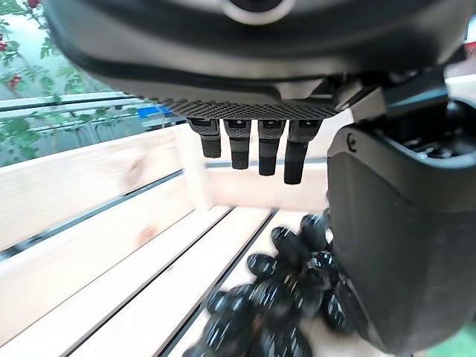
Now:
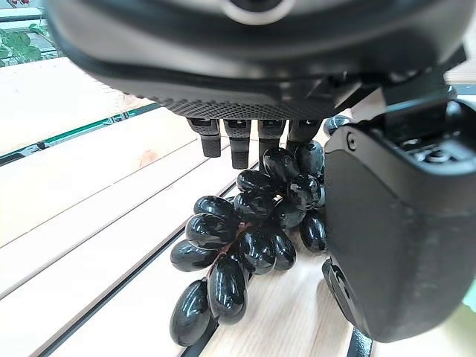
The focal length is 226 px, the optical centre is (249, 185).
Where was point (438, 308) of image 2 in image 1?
on the gripper
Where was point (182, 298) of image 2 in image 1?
out of view
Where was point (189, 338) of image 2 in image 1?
out of view
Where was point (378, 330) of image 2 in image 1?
on the gripper
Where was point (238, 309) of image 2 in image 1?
out of view
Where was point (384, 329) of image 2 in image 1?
on the gripper
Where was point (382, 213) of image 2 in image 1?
on the gripper
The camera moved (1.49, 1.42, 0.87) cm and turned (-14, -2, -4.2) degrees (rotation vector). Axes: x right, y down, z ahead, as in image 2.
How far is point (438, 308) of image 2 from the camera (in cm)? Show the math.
Match in image 1: it moves with the camera, so can't triangulate
Estimated depth ≈ 6.8 cm
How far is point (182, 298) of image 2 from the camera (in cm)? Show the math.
Match in image 1: out of view, so can't triangulate
Estimated depth ≈ 11.2 cm
